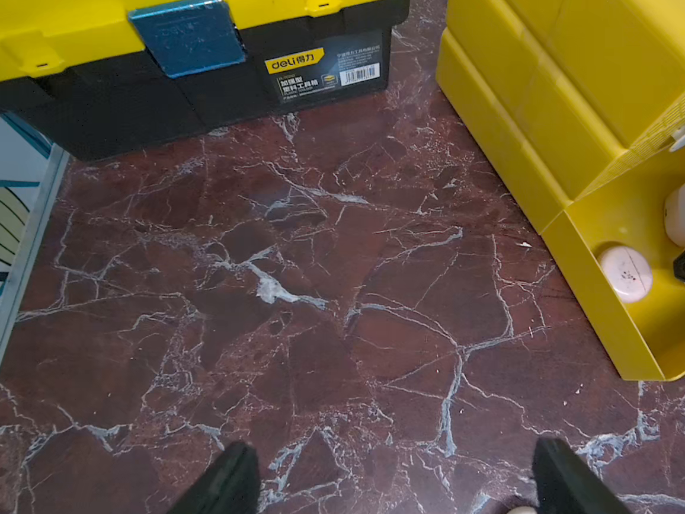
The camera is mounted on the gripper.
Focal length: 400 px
Say the depth of the spot at (23, 134). (in centimetres) A rough figure will do. Just the number. 47
Depth estimate for the spot at (165, 249), please. (in centimetres) A rough figure will do. Just the number. 41
How far apart are the spot at (607, 122) and the spot at (512, 233) in real space, point to point (centimetres)? A rough figure will do. Just the number. 16
Compute the depth of the spot at (316, 48) in camera coordinates. (in centimetres) A rough figure will do. Just the number. 36
From the camera, how far is the spot at (607, 122) (centimetres)? A rough figure will do. Just the number. 23
Depth estimate for the spot at (61, 345), please. (in centimetres) A rough figure will do. Just the number. 39
Relative to the camera, is the spot at (512, 233) farther off than the spot at (34, 161)? Return a boolean. false
Estimate the real-world distance between the spot at (34, 161) and the spot at (61, 345). (in centimetres) A rough figure will do. Just the number. 22
